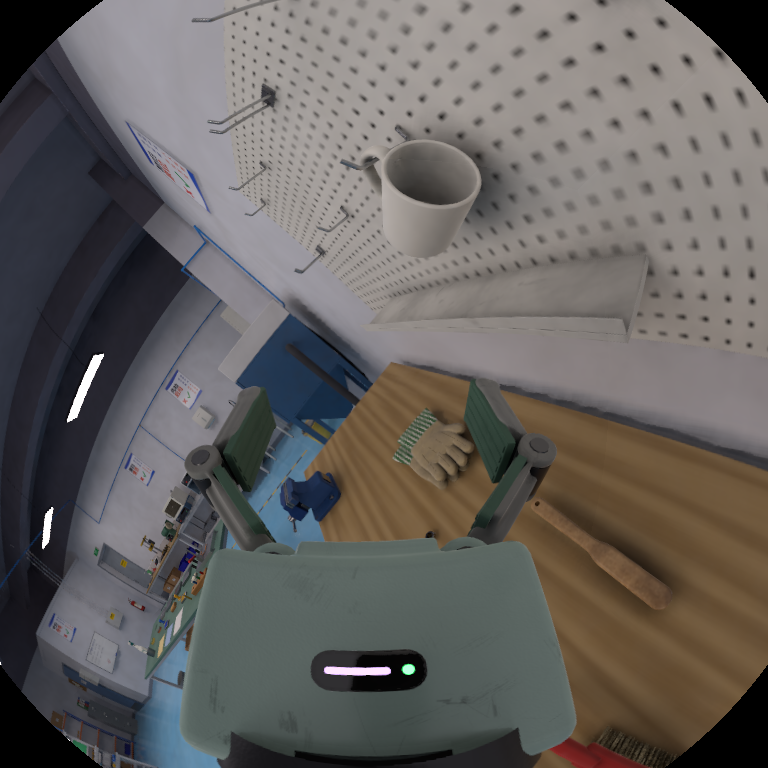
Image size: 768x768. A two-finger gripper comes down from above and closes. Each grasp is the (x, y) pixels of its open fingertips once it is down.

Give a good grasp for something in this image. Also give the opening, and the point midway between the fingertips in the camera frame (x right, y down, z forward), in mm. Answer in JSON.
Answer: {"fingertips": [[587, 566], [610, 537]], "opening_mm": 49, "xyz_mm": [291, 228, 263]}

